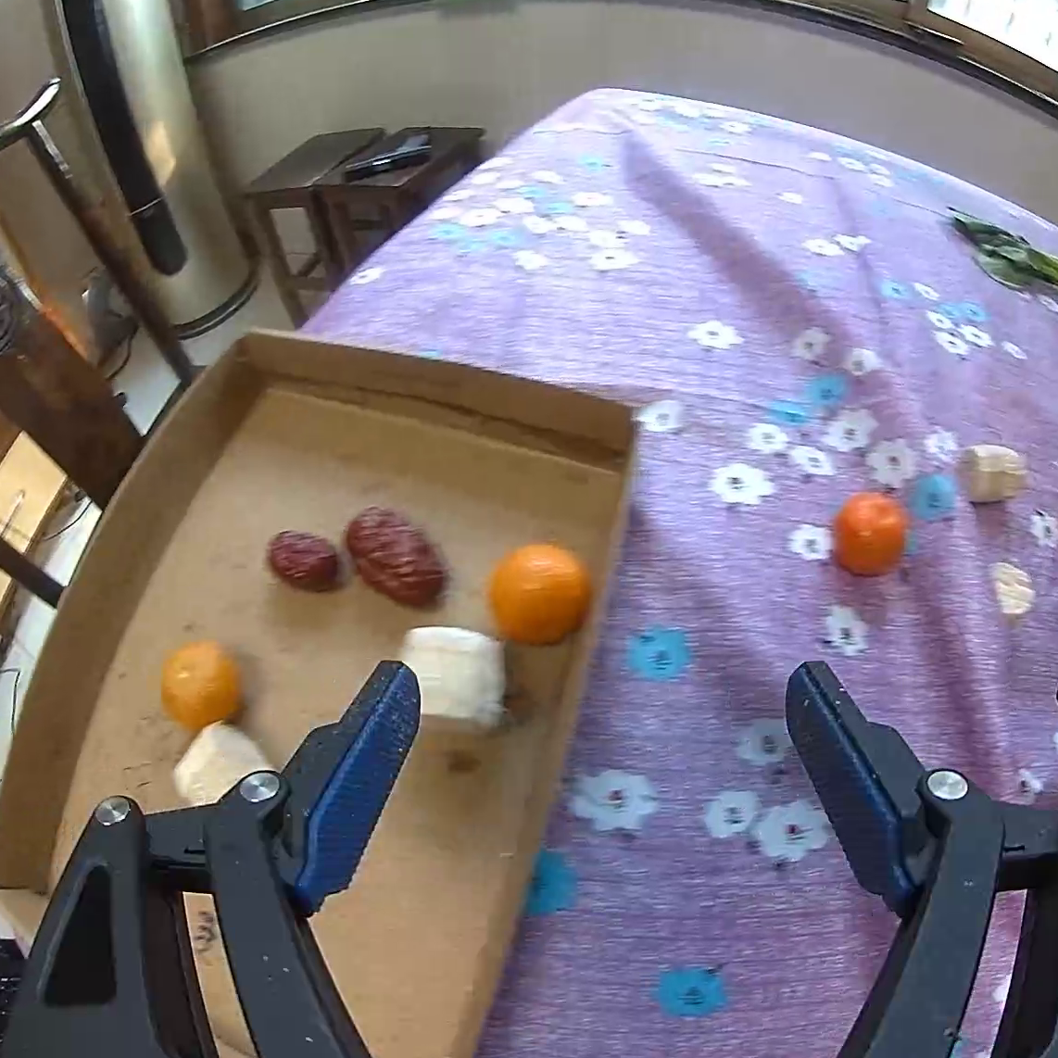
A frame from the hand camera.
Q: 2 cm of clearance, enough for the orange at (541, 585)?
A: No.
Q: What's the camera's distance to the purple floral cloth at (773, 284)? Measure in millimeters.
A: Around 306 mm.
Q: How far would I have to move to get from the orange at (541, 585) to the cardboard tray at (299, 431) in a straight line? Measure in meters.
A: Around 0.155 m.
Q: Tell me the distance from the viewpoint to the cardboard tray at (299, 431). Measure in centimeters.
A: Around 24.8 cm.
